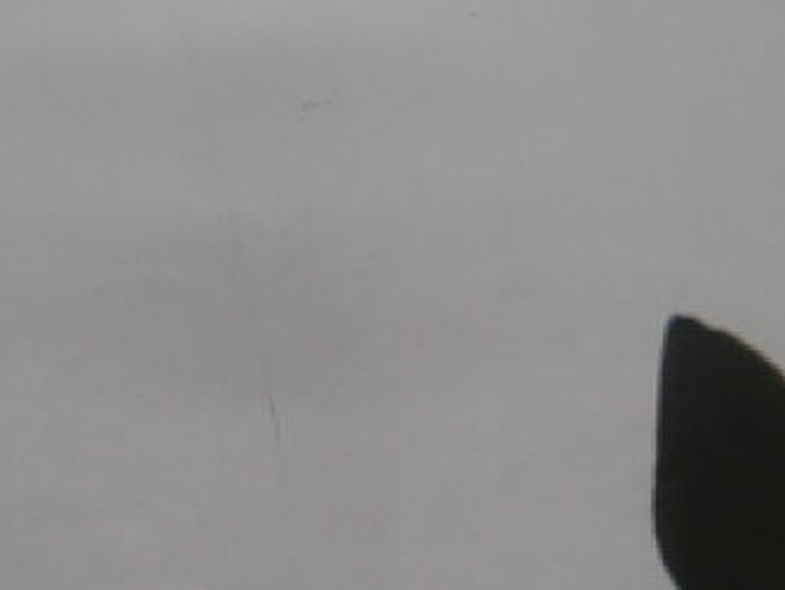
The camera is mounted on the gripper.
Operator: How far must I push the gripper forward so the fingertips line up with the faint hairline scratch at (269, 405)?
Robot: 194 millimeters
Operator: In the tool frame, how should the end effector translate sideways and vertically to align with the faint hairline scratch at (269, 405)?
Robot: 4 millimeters to the left; 121 millimeters down
